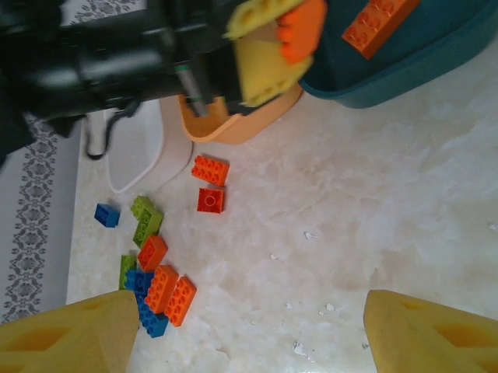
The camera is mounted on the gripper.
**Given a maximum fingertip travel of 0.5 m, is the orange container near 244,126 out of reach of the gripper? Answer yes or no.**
no

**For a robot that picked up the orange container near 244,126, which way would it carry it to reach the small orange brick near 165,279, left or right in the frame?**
left

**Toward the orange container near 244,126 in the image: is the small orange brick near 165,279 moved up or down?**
up

